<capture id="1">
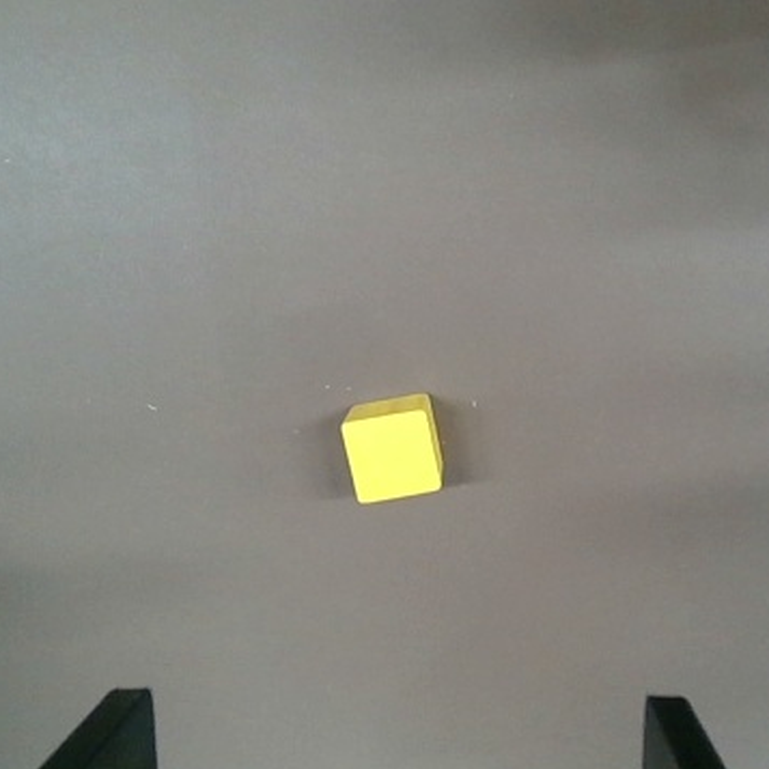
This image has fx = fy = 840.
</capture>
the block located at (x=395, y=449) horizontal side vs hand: Left
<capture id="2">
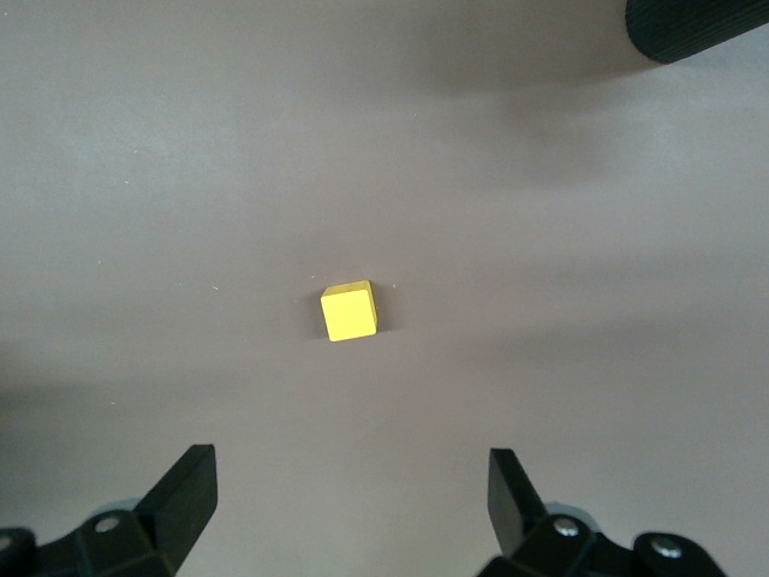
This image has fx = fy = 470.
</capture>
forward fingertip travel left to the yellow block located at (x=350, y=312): 31.7 centimetres
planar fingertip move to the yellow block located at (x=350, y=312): Left by 2.4 centimetres, up by 0.1 centimetres
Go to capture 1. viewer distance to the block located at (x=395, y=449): 47.5 centimetres
